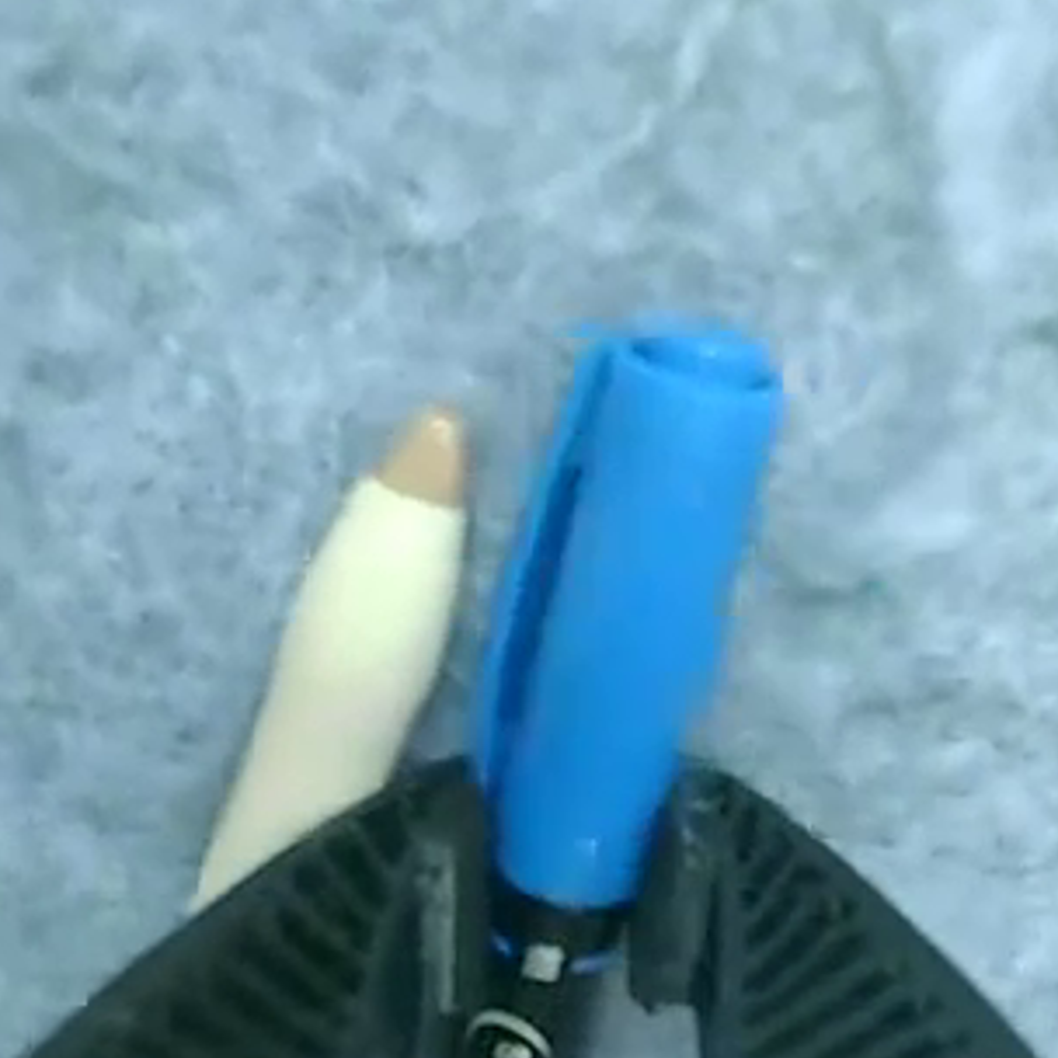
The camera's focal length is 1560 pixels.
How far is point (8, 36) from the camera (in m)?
0.099
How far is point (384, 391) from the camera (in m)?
0.108
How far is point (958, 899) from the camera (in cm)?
12.2
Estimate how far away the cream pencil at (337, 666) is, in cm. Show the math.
True span ≈ 1.1 cm
Edges: (280, 646), (425, 697)
Span in the image = √((425 − 280)² + (697 − 646)²) = 154 px
Distance from the camera = focal length × true span / span in the image = 1560 × 1.1 / 154 = 11.1 cm
